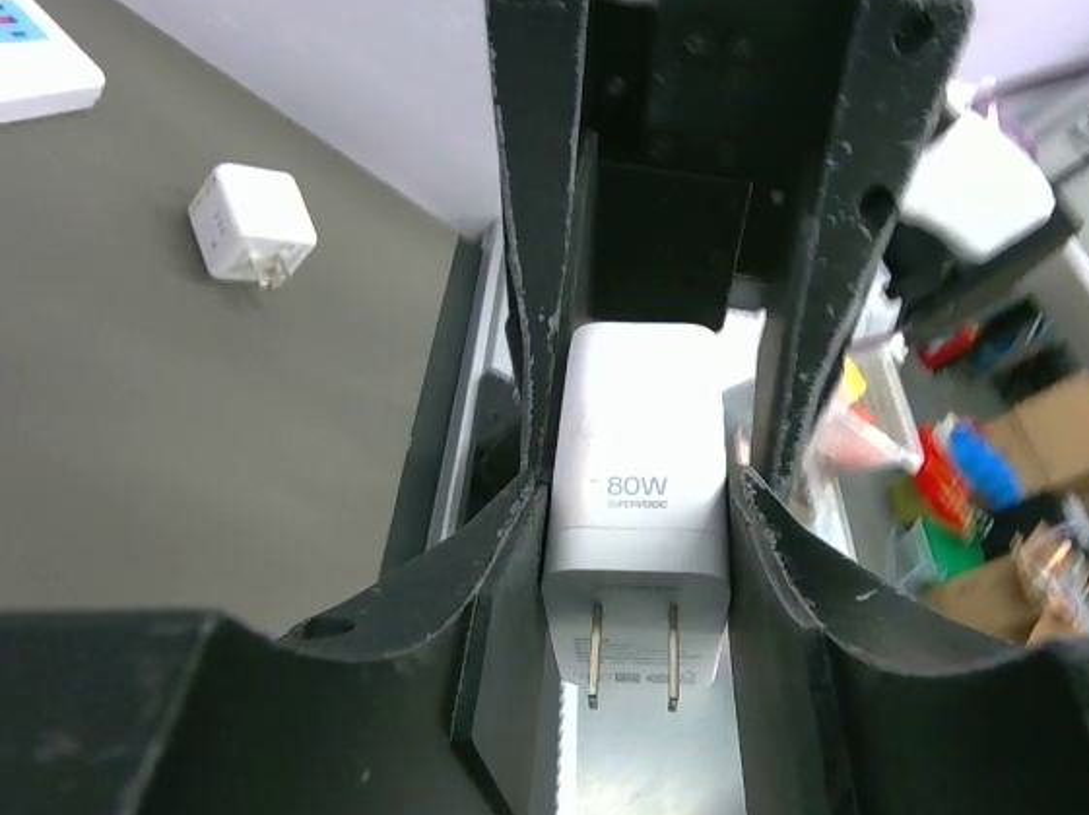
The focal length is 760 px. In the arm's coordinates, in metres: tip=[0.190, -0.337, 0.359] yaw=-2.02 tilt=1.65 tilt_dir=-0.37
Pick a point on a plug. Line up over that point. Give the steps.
Plug: at (639, 540)
Where the gripper would land: (636, 482)
Offset right in the image ≈ -0.010 m
Offset up in the image ≈ -0.024 m
Image right, in the arm's axes = (cos(yaw), sin(yaw)) = (cos(-2.02), sin(-2.02)) = (-0.434, -0.901)
Image up, in the arm's axes = (-sin(yaw), cos(yaw)) = (0.901, -0.434)
Move = offset right * image right + offset up * image up = -0.010 * (-0.434, -0.901) + (-0.024) * (0.901, -0.434) = (-0.017, 0.019) m
New position = tip + move = (0.190, -0.337) + (-0.017, 0.019) = (0.173, -0.318) m
Distance to move = sqrt((-0.017)^2 + 0.019^2) = 0.025 m
Lined up before the move (within 0.02 m)? 0.025 >= 0.02, so no
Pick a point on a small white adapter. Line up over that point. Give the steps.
Small white adapter: at (255, 228)
Where the gripper would land: (636, 482)
Offset right in the image ≈ -0.087 m
Offset up in the image ≈ 0.326 m
Image right, in the arm's axes = (cos(yaw), sin(yaw)) = (cos(-2.02), sin(-2.02)) = (-0.434, -0.901)
Image up, in the arm's axes = (-sin(yaw), cos(yaw)) = (0.901, -0.434)
Move = offset right * image right + offset up * image up = -0.087 * (-0.434, -0.901) + 0.326 * (0.901, -0.434) = (0.331, -0.063) m
New position = tip + move = (0.190, -0.337) + (0.331, -0.063) = (0.521, -0.400) m
Distance to move = sqrt(0.331^2 + (-0.063)^2) = 0.337 m
Lined up before the move (within 0.02 m)? 0.337 >= 0.02, so no
